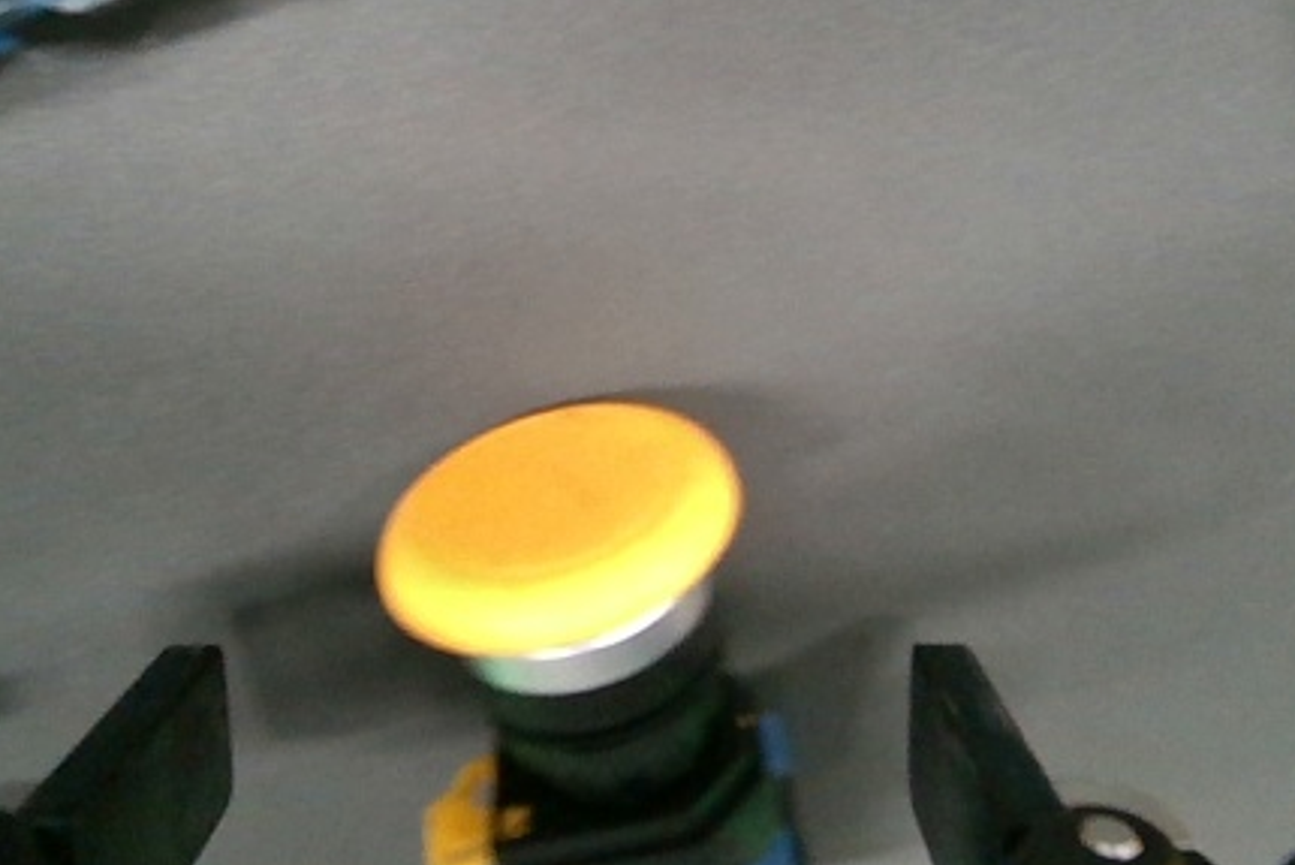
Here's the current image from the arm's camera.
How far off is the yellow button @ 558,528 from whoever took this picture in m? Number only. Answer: 0.123
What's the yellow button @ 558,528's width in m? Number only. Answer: 0.040
